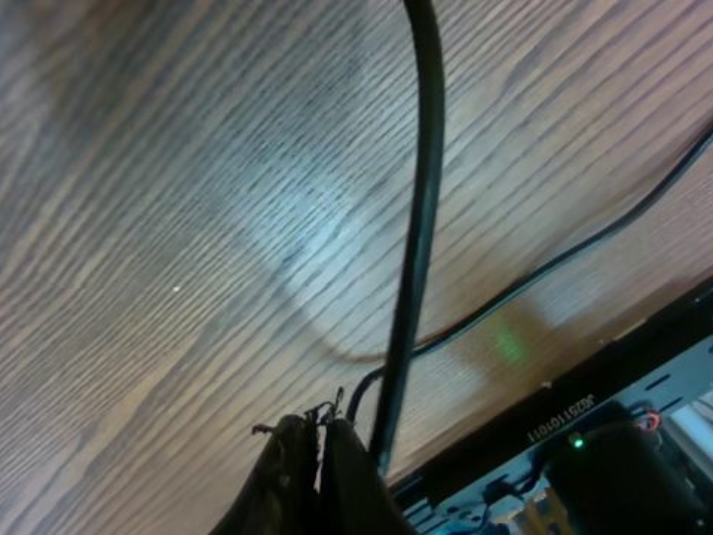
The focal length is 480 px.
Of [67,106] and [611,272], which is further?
[611,272]

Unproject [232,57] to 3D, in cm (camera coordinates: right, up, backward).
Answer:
(-3.5, 6.0, -13.4)

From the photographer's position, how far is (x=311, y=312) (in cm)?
20.7

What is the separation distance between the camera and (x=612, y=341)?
0.305 m

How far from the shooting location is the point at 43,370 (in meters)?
0.181

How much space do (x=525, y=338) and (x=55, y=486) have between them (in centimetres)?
25.4

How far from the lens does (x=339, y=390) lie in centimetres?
24.8

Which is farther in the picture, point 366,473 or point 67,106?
point 67,106

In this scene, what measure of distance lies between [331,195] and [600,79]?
105 mm

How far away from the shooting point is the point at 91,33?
0.119m

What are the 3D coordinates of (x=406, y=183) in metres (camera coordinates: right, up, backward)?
(0.018, 0.031, -0.180)

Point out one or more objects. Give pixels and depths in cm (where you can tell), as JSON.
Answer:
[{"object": "cable", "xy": [419, 193]}, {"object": "black base rail", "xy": [687, 388], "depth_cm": 30.0}]

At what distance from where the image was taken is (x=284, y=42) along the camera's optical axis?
0.445 ft

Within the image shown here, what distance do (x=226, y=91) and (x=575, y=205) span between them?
15.6cm

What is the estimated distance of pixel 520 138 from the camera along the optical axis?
0.602 feet

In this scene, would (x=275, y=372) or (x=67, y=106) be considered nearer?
(x=67, y=106)

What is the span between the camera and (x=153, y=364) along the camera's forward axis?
0.197 meters
